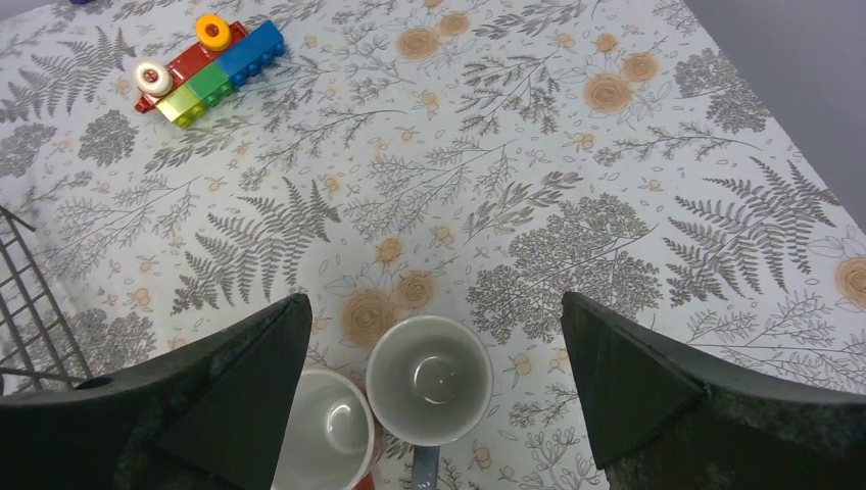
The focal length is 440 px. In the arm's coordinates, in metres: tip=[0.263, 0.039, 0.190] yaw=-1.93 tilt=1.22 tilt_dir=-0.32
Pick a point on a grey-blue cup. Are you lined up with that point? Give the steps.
Grey-blue cup: pixel (428, 368)
Where the gripper would land if lowered vertically: (457, 346)
Offset right in the picture: about -0.027 m
Offset up in the picture: about -0.007 m
Picture right, in the arm's axes = (cos(yaw), sin(yaw)) = (cos(-1.93), sin(-1.93)) = (-0.352, -0.936)
Picture up, in the arm's axes = (-sin(yaw), cos(yaw)) = (0.936, -0.352)
Move = offset right * picture right + offset up * picture up = -0.027 * (-0.352, -0.936) + (-0.007) * (0.936, -0.352) = (0.003, 0.028) m
New position = tip + move = (0.263, 0.039) + (0.003, 0.028) = (0.266, 0.067) m
Distance to move = sqrt(0.003^2 + 0.028^2) = 0.028 m
Lined up (within 0.02 m)? 0.028 >= 0.02, so no
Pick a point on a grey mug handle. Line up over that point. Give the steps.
Grey mug handle: pixel (425, 459)
Where the gripper would land if lowered vertically: (457, 346)
Offset right in the picture: about -0.025 m
Offset up in the picture: about -0.065 m
Picture right, in the arm's axes = (cos(yaw), sin(yaw)) = (cos(-1.93), sin(-1.93)) = (-0.352, -0.936)
Picture up, in the arm's axes = (-sin(yaw), cos(yaw)) = (0.936, -0.352)
Move = offset right * picture right + offset up * picture up = -0.025 * (-0.352, -0.936) + (-0.065) * (0.936, -0.352) = (-0.052, 0.046) m
New position = tip + move = (0.263, 0.039) + (-0.052, 0.046) = (0.211, 0.085) m
Distance to move = sqrt((-0.052)^2 + 0.046^2) = 0.069 m
Lined up to begin with (within 0.02 m)? 0.069 >= 0.02, so no
